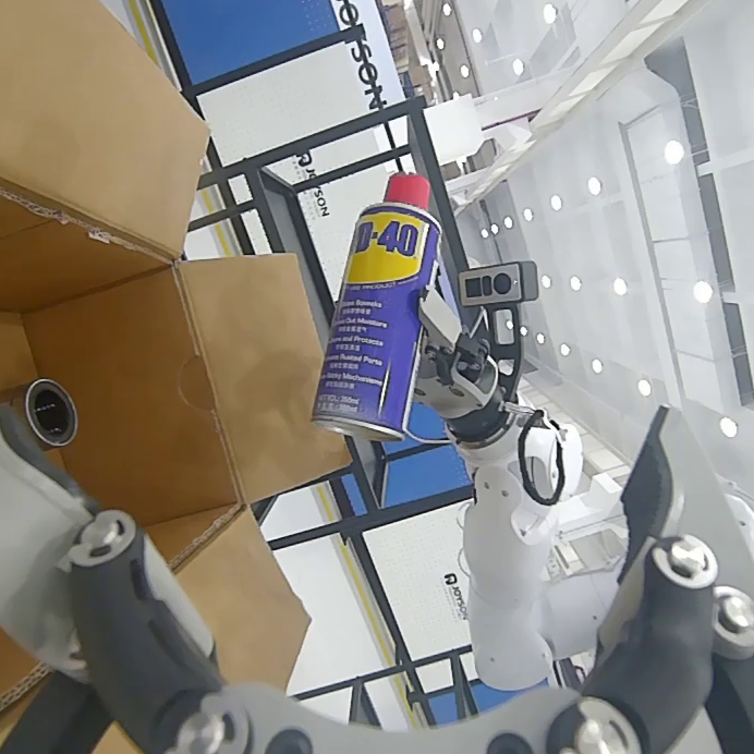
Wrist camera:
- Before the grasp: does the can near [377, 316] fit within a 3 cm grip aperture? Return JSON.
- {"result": false}
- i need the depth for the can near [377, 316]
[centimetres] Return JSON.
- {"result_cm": 34.5}
